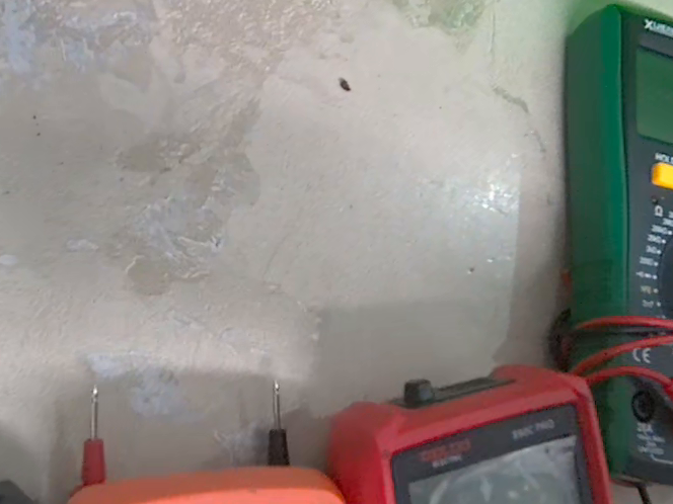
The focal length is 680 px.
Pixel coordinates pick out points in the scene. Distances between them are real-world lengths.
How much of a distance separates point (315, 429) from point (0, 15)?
0.162 metres

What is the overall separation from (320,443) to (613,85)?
0.546 feet

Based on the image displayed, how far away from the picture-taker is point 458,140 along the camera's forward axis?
268 mm

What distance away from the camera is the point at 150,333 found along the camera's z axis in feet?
0.702

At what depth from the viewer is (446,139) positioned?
265 mm

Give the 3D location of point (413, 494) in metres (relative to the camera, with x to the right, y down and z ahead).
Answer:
(0.021, 0.064, 0.191)

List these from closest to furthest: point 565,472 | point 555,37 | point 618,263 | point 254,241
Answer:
1. point 565,472
2. point 254,241
3. point 618,263
4. point 555,37

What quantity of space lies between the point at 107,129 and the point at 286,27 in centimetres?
7.3

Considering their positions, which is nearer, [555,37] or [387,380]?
[387,380]

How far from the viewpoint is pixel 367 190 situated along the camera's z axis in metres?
0.250

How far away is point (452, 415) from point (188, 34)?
0.476 feet

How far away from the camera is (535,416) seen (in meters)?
0.209

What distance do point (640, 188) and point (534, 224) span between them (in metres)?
0.039

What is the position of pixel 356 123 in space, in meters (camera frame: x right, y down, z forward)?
(0.006, -0.044, 0.252)

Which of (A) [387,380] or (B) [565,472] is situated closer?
(B) [565,472]

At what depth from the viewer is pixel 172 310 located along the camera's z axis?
218mm

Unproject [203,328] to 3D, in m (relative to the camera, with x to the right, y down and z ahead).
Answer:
(-0.045, 0.024, 0.221)

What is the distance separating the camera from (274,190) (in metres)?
0.236

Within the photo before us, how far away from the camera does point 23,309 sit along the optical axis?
201mm

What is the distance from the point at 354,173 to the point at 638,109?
11.0cm

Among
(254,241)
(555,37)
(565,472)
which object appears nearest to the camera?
(565,472)

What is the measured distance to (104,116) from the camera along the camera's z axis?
21.7 centimetres

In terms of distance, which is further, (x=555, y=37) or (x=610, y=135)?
(x=555, y=37)
